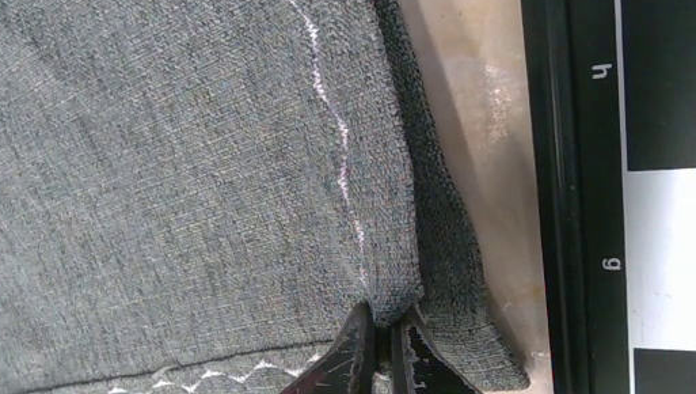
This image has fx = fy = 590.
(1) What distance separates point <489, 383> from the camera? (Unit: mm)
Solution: Close to 144 mm.
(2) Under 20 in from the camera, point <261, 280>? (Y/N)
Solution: Y.
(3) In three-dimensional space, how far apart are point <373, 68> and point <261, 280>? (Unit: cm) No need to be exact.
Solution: Close to 7 cm.
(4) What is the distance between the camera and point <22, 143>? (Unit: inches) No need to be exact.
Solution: Maybe 8 in.
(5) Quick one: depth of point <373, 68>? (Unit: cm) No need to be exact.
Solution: Its depth is about 14 cm.
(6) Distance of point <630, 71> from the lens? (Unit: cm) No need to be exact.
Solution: Point <630, 71> sits about 10 cm away.
